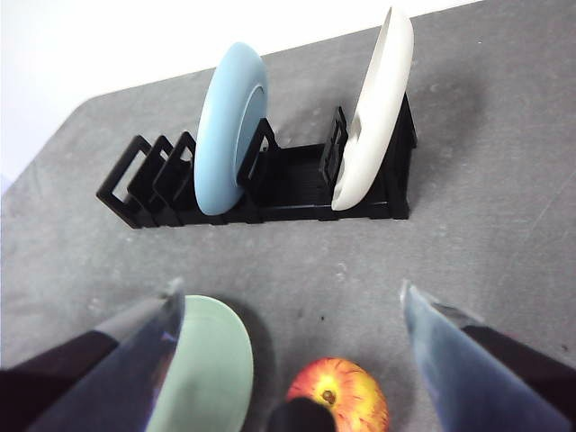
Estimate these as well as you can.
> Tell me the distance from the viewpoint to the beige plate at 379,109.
31 centimetres
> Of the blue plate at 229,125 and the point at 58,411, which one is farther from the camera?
the blue plate at 229,125
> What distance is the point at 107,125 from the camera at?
88 centimetres
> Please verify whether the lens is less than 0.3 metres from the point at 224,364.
no
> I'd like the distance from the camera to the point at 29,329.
55 centimetres
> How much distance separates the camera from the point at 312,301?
41 centimetres
